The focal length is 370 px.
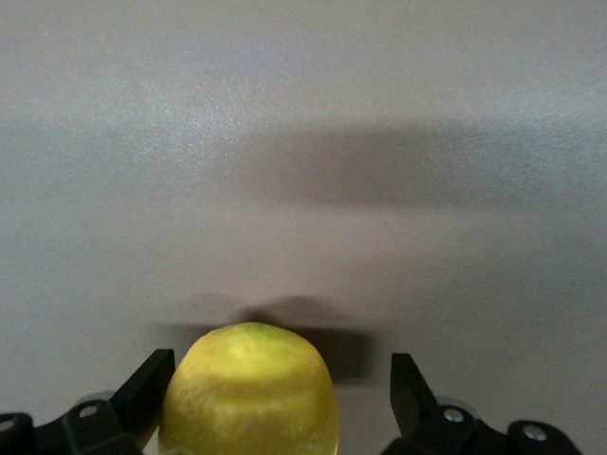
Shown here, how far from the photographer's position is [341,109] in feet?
0.451

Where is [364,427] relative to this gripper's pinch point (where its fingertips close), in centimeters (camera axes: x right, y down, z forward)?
(3.7, 2.7, 0.2)

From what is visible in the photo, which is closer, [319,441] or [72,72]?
[319,441]

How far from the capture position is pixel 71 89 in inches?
5.47

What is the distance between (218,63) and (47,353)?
0.481 ft

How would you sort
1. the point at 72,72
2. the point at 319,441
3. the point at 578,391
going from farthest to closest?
1. the point at 578,391
2. the point at 72,72
3. the point at 319,441

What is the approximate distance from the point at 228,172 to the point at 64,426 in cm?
9.5

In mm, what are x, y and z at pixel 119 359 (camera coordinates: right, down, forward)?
(-84, 57, 163)

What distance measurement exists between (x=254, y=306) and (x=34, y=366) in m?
0.106

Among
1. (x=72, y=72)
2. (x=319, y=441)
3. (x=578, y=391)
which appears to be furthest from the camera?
(x=578, y=391)

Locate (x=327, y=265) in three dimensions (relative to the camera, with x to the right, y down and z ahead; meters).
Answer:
(0.009, 0.014, 0.151)

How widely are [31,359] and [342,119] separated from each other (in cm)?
17.2

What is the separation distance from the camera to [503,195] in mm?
142

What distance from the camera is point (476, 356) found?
0.514 feet

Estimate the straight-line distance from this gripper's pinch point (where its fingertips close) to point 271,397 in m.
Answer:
0.051

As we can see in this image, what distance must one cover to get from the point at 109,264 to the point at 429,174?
0.445ft

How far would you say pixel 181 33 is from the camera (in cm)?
13.4

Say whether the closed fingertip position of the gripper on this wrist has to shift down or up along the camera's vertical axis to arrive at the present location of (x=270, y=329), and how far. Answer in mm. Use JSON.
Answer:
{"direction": "up", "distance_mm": 26}

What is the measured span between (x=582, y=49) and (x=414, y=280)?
10.3cm

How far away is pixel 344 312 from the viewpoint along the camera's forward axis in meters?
0.155

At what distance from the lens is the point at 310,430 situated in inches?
4.56

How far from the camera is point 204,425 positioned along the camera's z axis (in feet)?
0.362

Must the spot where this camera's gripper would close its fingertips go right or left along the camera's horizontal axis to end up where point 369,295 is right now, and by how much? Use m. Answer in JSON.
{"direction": "right", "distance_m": 0.036}

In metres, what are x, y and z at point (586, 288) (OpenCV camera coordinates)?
(0.114, 0.023, 0.149)

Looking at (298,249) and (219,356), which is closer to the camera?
(219,356)

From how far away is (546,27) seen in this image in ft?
0.424
